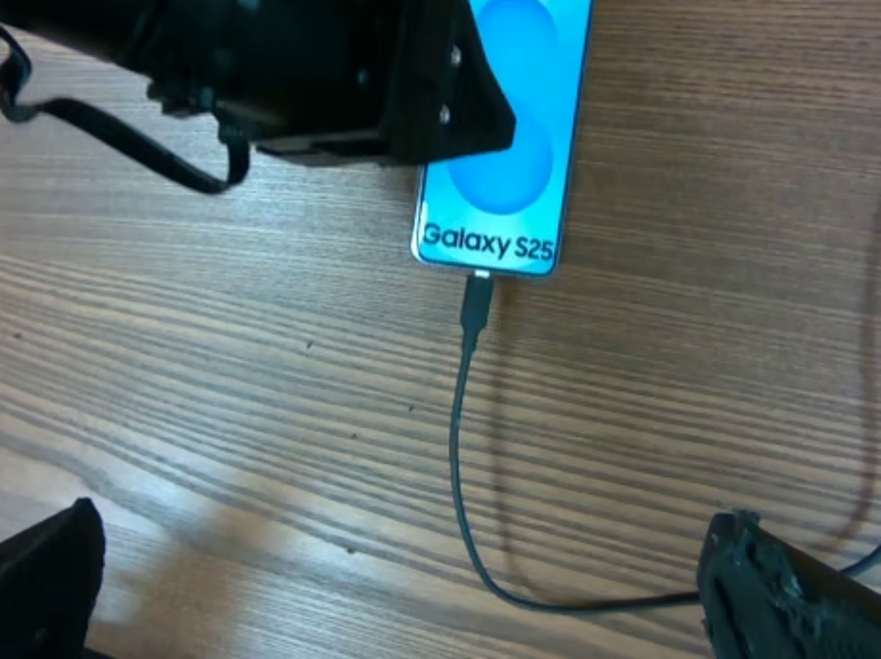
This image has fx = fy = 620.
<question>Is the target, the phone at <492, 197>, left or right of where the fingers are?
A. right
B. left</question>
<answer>A</answer>
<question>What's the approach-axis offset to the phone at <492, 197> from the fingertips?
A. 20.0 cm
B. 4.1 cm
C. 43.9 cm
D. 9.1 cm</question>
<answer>A</answer>
